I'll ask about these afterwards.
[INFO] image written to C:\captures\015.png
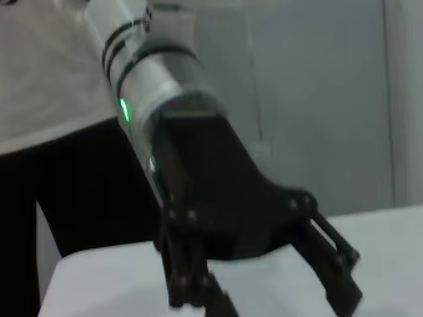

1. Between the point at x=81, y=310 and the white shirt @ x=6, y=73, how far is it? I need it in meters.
0.66
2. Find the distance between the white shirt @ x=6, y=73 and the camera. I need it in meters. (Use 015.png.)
1.20
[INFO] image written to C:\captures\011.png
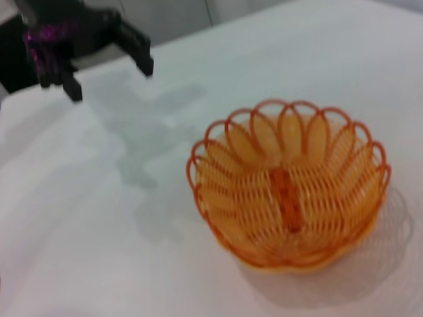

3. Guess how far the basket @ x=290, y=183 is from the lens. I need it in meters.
0.35
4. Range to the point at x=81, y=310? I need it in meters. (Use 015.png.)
0.62
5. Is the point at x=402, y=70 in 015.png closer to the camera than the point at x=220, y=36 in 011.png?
Nope.
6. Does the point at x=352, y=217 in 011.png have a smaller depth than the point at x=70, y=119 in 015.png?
Yep.
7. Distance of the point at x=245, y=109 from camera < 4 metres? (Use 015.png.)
Yep.
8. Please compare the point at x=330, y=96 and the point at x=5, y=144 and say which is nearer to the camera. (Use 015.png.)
point at x=5, y=144
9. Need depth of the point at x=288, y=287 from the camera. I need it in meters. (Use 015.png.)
0.62
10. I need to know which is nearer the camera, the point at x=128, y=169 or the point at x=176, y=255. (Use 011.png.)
point at x=176, y=255
